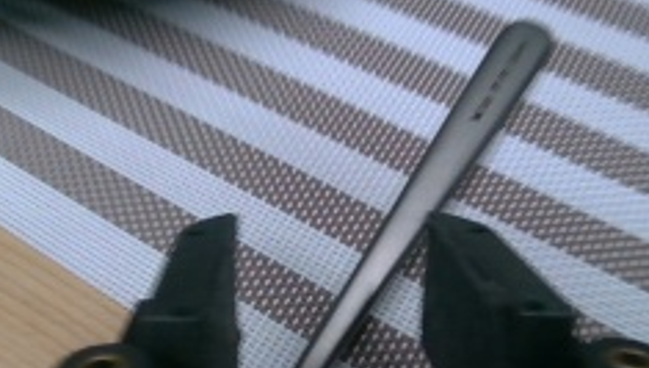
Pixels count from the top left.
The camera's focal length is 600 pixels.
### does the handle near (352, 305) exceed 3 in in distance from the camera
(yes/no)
yes

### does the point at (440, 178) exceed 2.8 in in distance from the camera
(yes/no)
yes

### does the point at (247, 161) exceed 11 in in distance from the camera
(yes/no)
no

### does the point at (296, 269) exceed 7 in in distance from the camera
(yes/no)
no

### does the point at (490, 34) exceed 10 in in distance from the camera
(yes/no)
no

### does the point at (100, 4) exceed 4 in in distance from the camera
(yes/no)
yes

